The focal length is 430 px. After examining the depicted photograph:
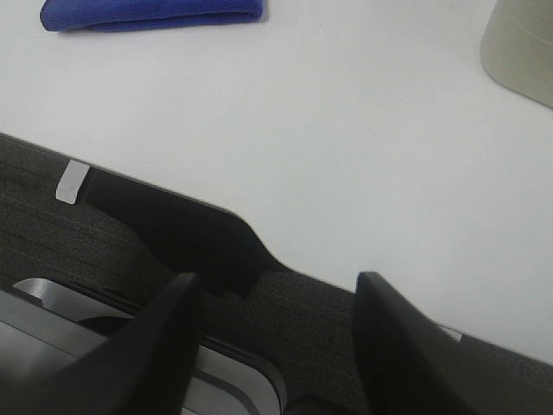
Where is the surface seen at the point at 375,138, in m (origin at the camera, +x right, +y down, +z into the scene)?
(0.072, -0.040, 0.317)

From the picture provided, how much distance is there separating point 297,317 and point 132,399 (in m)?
1.118

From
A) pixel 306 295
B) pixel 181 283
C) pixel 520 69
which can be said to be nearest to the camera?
pixel 181 283

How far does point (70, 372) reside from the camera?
0.234ft

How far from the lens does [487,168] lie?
11.93 inches

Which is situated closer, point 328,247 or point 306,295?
point 328,247

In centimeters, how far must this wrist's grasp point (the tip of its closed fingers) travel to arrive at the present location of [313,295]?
105.8

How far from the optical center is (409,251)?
11.60 inches

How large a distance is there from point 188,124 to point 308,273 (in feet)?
0.481

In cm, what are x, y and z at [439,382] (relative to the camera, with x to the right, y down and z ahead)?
(2.6, 3.1, 7.0)

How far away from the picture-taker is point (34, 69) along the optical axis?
0.364 m

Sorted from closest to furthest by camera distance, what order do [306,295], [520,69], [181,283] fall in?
[181,283]
[520,69]
[306,295]

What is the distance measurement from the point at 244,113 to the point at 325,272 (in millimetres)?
135

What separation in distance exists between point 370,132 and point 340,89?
0.137 ft

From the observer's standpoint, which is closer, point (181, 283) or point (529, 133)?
point (181, 283)

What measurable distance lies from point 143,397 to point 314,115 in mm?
277

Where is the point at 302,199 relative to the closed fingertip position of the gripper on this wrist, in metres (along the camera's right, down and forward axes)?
(0.019, -0.026, 0.191)

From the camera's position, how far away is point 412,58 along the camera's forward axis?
1.082ft

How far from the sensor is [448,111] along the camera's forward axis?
12.45 inches

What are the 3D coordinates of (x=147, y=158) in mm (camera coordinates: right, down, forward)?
(-99, -26, 332)

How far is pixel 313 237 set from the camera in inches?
11.96

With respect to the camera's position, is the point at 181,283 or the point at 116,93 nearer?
the point at 181,283

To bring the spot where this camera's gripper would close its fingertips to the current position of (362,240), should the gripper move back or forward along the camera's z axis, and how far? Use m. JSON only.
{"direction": "forward", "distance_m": 0.179}

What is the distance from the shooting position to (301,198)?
312mm

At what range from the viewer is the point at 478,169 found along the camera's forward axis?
304mm

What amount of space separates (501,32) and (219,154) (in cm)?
20.4

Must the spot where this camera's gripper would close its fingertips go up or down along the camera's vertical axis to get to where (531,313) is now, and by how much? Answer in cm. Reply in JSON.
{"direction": "down", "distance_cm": 4.5}
